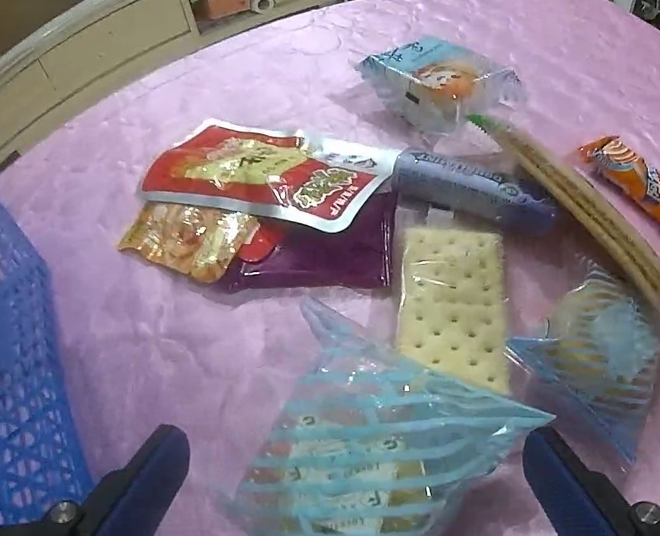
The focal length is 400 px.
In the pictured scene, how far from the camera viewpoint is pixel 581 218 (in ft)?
0.440

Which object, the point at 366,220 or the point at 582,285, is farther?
the point at 366,220

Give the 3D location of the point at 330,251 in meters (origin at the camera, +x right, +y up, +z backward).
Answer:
(0.000, 0.007, -0.163)

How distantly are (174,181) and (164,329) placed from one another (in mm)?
77

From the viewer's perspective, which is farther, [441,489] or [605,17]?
[605,17]

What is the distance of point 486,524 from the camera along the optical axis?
10.4 cm

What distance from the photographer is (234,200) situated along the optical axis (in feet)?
0.570

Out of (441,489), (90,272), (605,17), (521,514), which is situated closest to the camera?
(441,489)

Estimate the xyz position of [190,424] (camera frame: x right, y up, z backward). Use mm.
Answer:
(-55, -59, -138)

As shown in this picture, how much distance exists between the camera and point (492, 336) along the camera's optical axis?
0.417 feet

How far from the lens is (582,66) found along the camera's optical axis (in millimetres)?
253

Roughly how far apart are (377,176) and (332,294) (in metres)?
0.060

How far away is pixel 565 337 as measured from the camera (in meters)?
0.114

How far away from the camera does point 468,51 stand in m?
0.210

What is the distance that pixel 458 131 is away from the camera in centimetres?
21.1

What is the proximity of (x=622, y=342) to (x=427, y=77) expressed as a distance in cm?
15.6

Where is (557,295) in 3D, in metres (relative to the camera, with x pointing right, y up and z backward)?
(0.095, -0.010, -0.147)

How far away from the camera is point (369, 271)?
0.158m

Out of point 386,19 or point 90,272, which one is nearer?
point 90,272

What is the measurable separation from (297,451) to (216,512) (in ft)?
0.193

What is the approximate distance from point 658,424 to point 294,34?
1.259 feet

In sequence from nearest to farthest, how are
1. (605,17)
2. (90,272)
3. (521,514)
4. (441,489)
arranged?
(441,489) < (521,514) < (90,272) < (605,17)
